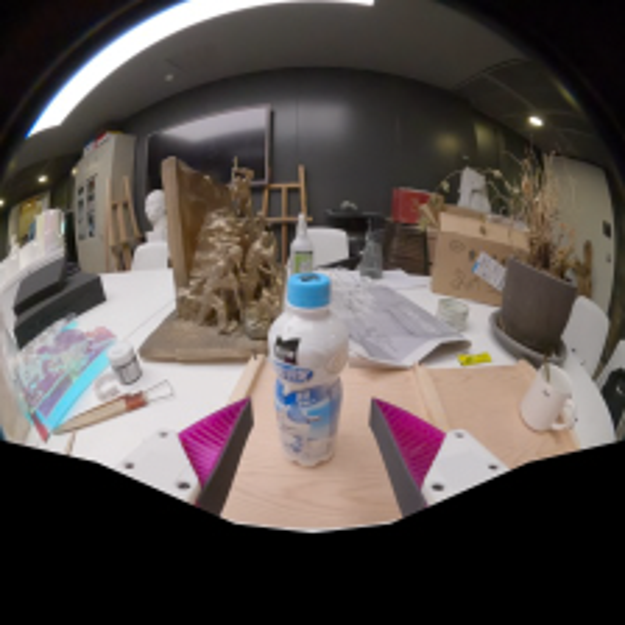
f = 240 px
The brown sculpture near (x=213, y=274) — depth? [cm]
around 42.3 cm
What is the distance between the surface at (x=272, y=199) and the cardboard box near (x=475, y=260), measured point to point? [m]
around 2.063 m
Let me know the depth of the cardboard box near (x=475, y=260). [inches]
around 25.5 in
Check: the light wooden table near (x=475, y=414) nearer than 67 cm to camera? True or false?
true
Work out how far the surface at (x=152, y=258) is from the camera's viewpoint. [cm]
around 152.5 cm
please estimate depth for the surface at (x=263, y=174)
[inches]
around 80.4 in
